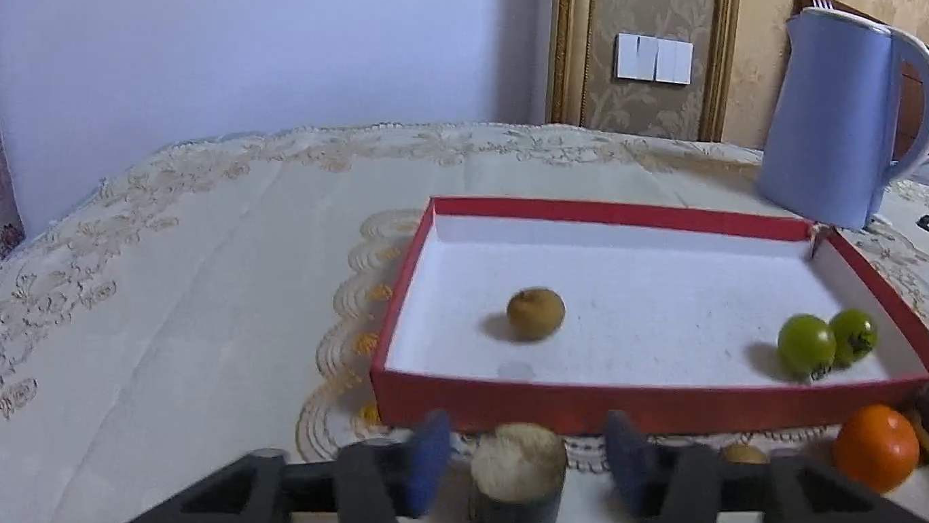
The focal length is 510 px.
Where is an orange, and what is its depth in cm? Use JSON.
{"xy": [877, 447], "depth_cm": 17.4}
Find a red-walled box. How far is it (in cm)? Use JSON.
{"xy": [652, 411], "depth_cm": 20.4}
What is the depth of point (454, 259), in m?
0.334
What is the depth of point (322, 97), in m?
0.833
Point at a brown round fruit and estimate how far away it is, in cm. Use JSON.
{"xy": [535, 313], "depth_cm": 25.4}
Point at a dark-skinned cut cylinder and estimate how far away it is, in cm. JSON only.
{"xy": [518, 493], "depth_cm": 14.2}
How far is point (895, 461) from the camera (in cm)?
16.9
